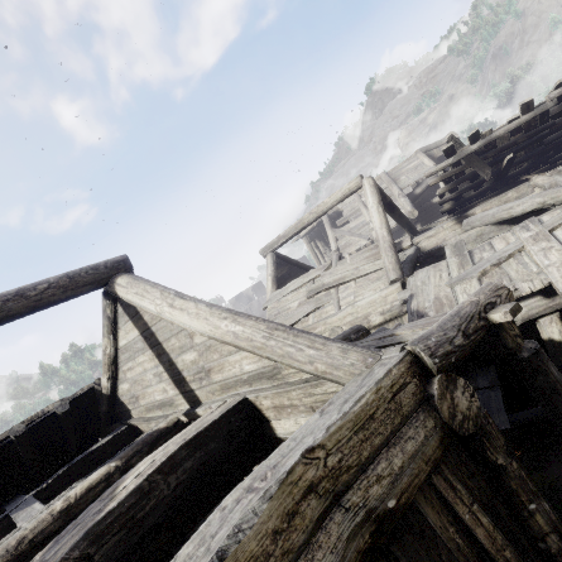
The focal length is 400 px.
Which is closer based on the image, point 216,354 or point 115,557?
point 115,557

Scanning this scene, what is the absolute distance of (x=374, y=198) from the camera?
13583mm

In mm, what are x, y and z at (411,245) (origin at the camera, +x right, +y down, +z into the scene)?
(3723, -950, 11912)

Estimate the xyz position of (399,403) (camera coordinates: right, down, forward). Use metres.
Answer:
(0.95, 1.00, 3.21)

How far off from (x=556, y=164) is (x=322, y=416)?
17.4m

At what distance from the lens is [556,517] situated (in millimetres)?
3761

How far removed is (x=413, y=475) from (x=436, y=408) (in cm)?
64

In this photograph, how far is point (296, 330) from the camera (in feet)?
14.4

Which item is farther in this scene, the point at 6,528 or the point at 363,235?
the point at 363,235

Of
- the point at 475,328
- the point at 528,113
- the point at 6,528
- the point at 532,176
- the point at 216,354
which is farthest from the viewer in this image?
the point at 532,176

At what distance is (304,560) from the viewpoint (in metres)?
2.24

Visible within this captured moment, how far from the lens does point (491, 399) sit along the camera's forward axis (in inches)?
361

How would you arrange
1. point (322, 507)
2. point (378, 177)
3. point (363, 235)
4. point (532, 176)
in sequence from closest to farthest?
point (322, 507) < point (532, 176) < point (363, 235) < point (378, 177)

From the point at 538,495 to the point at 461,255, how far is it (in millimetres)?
6962

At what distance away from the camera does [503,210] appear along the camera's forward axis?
1125 centimetres

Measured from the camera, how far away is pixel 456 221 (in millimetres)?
16017

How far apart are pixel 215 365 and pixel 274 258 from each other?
11237 mm

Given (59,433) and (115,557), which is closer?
(115,557)

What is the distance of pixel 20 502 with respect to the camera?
255 inches

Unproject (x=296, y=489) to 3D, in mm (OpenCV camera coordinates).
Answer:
(94, 1307, 2420)

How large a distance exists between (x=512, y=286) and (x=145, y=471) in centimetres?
711

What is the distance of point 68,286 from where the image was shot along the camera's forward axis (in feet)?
20.5

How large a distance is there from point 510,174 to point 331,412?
53.7 ft
